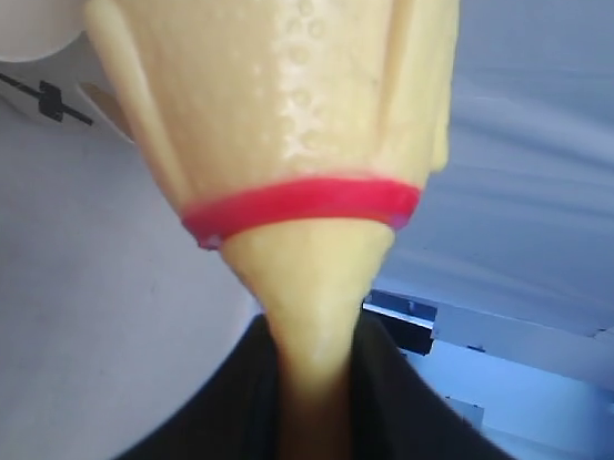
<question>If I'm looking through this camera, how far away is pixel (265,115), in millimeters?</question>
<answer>85</answer>
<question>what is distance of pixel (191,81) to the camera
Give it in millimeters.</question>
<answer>86</answer>
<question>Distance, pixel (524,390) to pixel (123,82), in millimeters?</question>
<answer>4563</answer>
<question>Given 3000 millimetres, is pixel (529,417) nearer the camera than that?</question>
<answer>no</answer>
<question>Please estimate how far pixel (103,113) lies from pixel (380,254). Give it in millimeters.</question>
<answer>269</answer>
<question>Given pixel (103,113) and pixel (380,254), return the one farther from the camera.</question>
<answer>pixel (103,113)</answer>
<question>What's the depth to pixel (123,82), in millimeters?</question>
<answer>91</answer>
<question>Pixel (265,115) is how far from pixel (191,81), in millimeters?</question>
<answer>13</answer>
